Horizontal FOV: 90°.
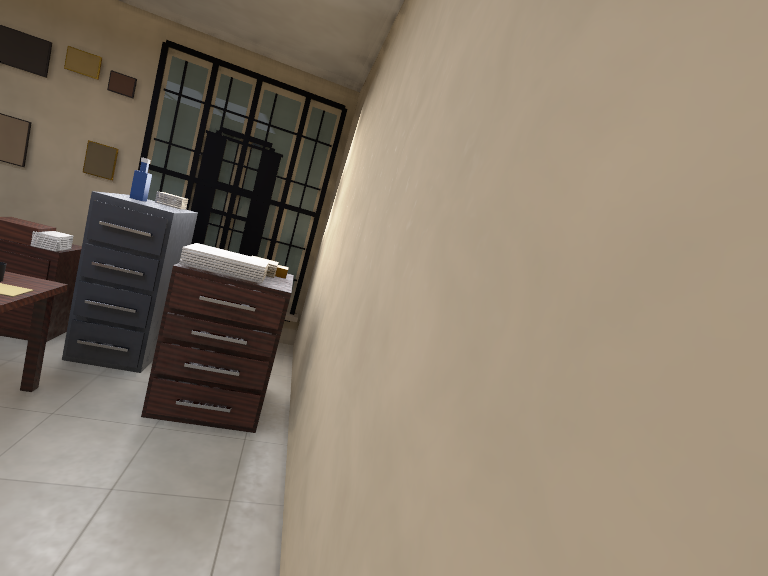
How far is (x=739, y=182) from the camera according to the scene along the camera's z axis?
29.3 cm

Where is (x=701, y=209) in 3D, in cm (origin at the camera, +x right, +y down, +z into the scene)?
(26.2, -6.5, 31.6)

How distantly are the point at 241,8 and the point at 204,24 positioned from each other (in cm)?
83.6

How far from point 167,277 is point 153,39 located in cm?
265.9

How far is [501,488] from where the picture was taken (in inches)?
18.42

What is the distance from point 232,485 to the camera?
7.485ft

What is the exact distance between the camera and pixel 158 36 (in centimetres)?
400.6

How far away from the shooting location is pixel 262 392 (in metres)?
2.806

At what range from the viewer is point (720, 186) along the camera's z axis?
30.6 centimetres

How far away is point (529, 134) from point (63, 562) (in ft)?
7.596

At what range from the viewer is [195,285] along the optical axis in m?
2.552

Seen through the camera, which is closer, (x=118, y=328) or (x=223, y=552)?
(x=223, y=552)

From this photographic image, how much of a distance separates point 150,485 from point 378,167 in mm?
2119

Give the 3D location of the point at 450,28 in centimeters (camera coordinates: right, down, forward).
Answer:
(21.4, -83.3, 122.9)

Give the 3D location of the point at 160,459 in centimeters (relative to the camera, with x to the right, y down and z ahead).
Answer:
(-135.6, 104.0, 232.3)

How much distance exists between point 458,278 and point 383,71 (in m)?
2.504

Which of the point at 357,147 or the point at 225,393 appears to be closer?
the point at 225,393

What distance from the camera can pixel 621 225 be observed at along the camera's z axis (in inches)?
15.36

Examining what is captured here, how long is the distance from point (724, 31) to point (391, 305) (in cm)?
86.9

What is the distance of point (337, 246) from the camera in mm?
2824

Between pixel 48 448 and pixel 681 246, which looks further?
pixel 48 448

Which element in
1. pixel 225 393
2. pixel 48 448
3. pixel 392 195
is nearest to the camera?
pixel 392 195

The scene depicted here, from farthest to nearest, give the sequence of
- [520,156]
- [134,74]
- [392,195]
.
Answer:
[134,74]
[392,195]
[520,156]
